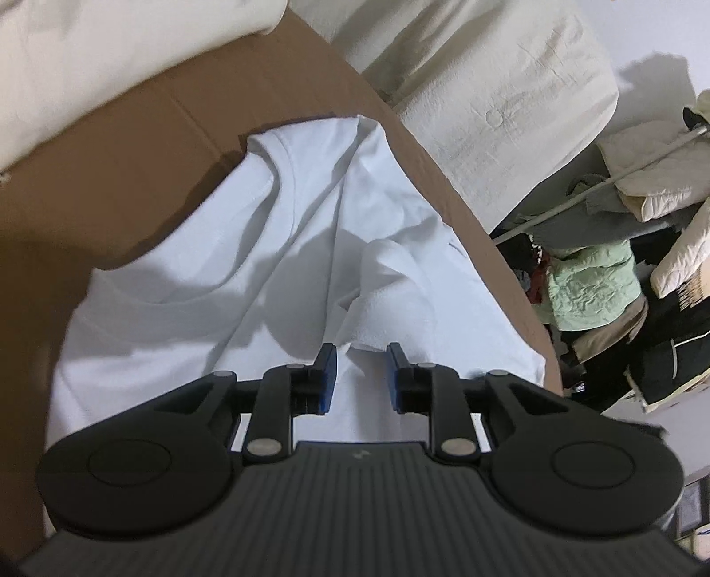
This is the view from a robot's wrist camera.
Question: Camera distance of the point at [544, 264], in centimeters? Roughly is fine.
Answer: ~117 cm.

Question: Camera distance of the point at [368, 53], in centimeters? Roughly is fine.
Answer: ~64 cm.

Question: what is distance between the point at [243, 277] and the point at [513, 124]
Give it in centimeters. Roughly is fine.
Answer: ~80 cm.

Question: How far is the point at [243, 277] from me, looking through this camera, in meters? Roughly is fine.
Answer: ~0.20 m.

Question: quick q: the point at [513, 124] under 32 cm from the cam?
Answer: Nope.

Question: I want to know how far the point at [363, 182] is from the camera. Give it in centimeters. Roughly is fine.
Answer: ~33 cm.

